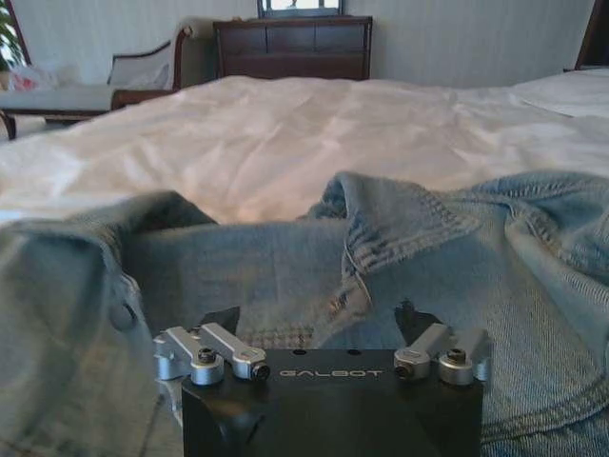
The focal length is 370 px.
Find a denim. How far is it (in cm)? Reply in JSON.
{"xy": [504, 256], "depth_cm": 23.7}
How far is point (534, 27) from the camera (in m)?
2.80
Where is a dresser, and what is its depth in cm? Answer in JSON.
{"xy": [328, 48], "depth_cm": 267.7}
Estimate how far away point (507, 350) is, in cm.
20.9
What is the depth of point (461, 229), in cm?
24.3
